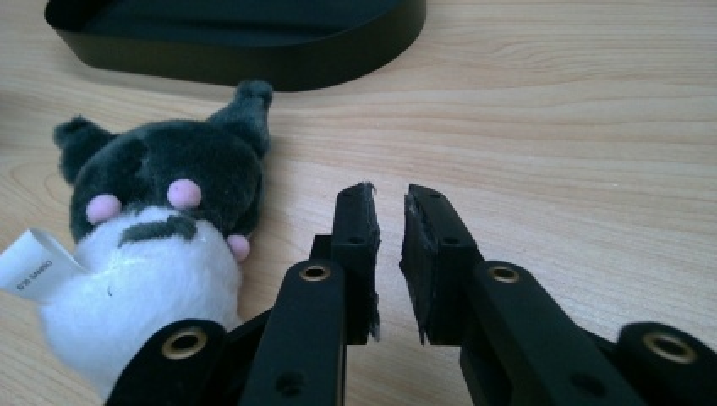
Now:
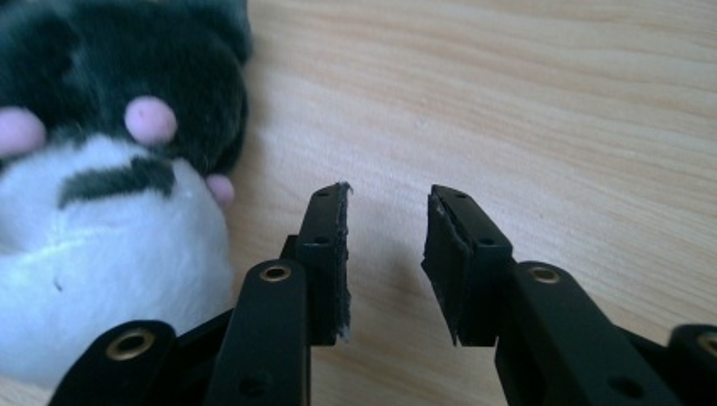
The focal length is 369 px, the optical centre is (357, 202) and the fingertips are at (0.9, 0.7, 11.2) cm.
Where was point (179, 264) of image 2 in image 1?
[188, 283]
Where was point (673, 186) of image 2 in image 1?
[666, 211]
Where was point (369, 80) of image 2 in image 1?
[366, 157]
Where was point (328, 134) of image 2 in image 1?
[332, 202]
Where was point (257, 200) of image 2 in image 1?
[273, 257]
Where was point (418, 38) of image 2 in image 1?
[406, 120]
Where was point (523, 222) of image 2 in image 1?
[506, 256]
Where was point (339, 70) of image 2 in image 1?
[341, 153]
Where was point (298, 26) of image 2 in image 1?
[311, 126]
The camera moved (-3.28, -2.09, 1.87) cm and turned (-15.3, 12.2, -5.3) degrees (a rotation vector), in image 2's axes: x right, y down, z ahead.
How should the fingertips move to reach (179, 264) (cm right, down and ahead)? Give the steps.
Same point in image 1: (188, 283)
Lens distortion: small
Without the rotation = (188, 283) rotated by (15.3, -12.2, 5.3) degrees = (82, 165)
Parallax in y = 165 - 264 = -99 px
Pixels from centre = 165 - 202 = -37 px
Depth = (focal length * move down - pixels from centre * move ahead) / parallax = (369 * (-2.09) - (-37) * 1.87) / (-99) = (-771.21 - (-69.19)) / (-99) = -702.02 / (-99) = 7.1 cm
Right of the camera = (x - centre x) * depth / focal length = (179 - 357) * 7.1 / 369 = -3.4 cm
Down from the camera = (y - centre y) * depth / focal length = (264 - 202) * 7.1 / 369 = 1.2 cm
Offset = (right, down, depth) - fingertips = (-3.4, 1.2, 7.1) - (0.9, 0.7, 11.2) = (-4.3, 0.5, -4.1) cm
If I closed now, would that point be between the fingertips? maybe
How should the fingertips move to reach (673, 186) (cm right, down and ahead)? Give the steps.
Same point in image 1: (666, 211)
Lens distortion: small
Without the rotation = (666, 211) rotated by (15.3, -12.2, 5.3) degrees = (558, 138)
Parallax in x = 558 - 673 = -115 px
Pixels from centre = 558 - 357 = 201 px
Depth = (focal length * move right - pixels from centre * move ahead) / parallax = (369 * (-3.28) - 201 * 1.87) / (-115) = (-1210.32 - 375.87) / (-115) = -1586.19 / (-115) = 13.8 cm
Right of the camera ~ 12.0 cm
Down from the camera ~ -0.6 cm
Offset = (right, down, depth) - fingertips = (12.0, -0.6, 13.8) - (0.9, 0.7, 11.2) = (11.1, -1.3, 2.6) cm
If I closed now, would that point be between the fingertips? no
